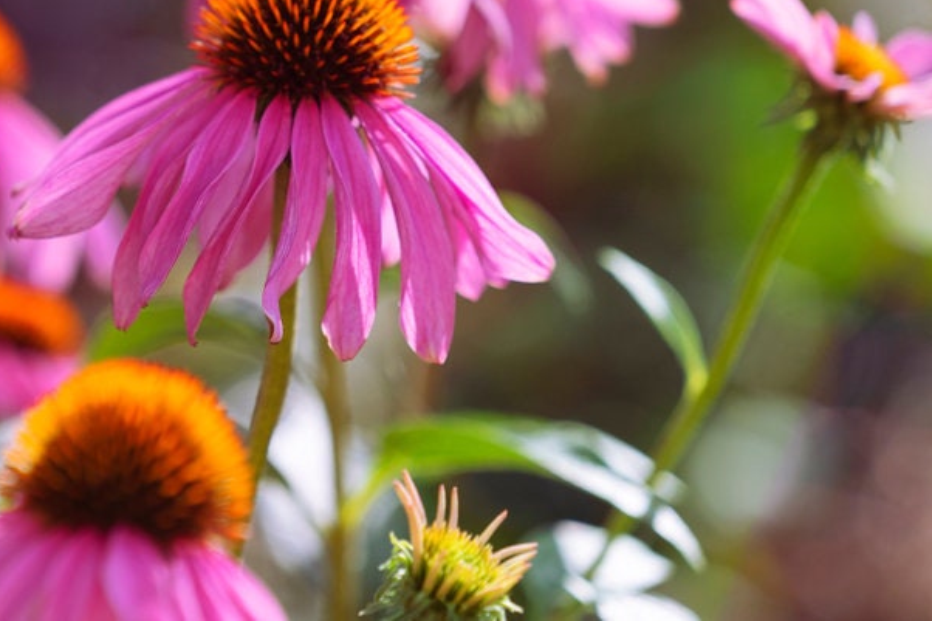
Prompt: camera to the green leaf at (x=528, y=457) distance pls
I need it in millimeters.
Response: I'd say 360 millimeters.

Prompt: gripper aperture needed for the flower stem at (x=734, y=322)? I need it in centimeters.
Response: I'd estimate 0.3 centimeters.

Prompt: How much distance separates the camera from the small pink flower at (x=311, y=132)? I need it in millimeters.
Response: Roughly 330 millimeters from the viewpoint.

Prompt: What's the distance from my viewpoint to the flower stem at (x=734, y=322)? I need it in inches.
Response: 14.3 inches, roughly.

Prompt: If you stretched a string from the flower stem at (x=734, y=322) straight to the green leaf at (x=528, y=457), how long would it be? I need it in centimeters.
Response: About 3.6 centimeters apart.

